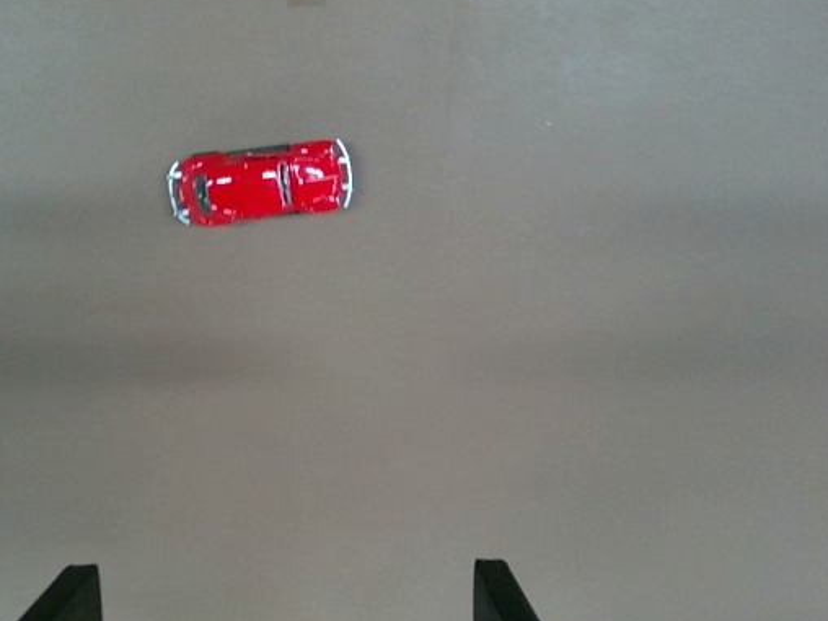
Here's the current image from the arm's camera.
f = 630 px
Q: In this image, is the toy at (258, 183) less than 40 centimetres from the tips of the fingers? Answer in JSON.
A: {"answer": true}
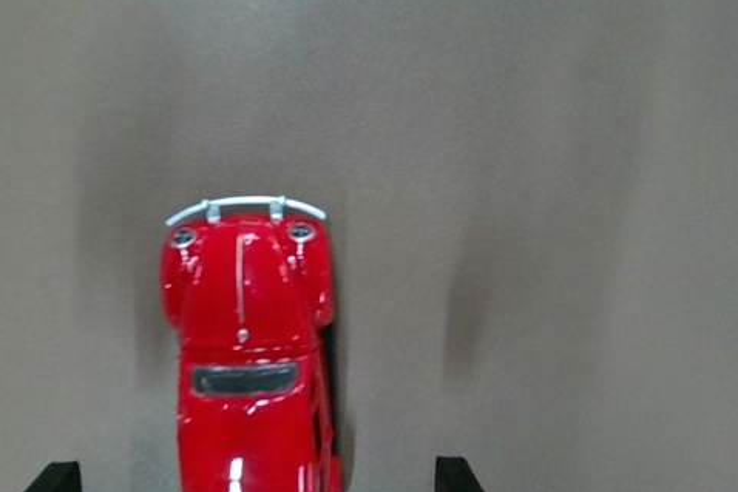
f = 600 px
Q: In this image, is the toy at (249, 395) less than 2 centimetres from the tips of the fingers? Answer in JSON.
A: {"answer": false}
